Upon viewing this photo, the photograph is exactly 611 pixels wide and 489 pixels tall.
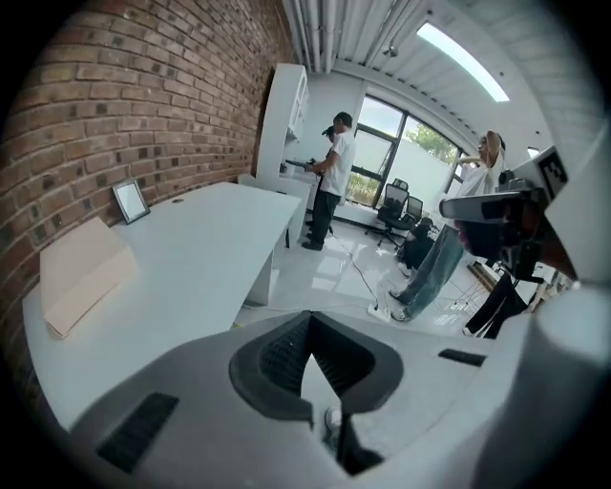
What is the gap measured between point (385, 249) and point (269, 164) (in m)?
2.194

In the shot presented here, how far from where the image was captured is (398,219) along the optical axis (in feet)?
8.236

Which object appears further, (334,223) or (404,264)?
(334,223)

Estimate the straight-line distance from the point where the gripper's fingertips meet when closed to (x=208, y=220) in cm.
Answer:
52.4

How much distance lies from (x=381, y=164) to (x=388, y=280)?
7.628 feet

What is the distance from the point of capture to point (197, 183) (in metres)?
0.710

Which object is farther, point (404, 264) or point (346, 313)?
point (404, 264)

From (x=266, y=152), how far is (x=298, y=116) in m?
0.619

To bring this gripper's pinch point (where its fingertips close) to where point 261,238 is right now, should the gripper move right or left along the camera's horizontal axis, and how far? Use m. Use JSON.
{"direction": "left", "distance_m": 0.155}

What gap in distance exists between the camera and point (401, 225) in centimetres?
225.8

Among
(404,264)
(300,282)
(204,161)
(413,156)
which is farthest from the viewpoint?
(413,156)

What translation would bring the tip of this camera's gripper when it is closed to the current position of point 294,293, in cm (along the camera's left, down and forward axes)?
(11.6, 40.2, 106.2)

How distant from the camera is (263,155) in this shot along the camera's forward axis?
1.277m

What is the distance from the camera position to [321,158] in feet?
7.805

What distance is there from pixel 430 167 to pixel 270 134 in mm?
3322

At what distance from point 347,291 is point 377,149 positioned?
276.4 centimetres

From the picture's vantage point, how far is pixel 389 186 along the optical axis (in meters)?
2.432

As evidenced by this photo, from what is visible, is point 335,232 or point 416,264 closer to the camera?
point 416,264

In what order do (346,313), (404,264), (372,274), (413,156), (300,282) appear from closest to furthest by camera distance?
(346,313), (300,282), (372,274), (404,264), (413,156)

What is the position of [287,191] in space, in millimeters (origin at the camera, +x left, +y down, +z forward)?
(202, -504, 1445)

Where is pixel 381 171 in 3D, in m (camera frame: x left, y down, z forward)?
(-1.542, -1.428, 2.644)

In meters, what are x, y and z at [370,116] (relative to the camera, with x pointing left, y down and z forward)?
(-1.202, -2.345, 2.089)

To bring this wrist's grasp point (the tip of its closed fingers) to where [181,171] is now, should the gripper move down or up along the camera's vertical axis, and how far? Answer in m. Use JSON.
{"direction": "up", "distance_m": 0.410}

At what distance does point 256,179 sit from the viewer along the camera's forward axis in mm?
1395

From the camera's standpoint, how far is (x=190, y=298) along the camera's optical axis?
219mm

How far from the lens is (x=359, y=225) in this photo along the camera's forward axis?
2.961 meters

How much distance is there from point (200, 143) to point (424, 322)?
7.696 feet
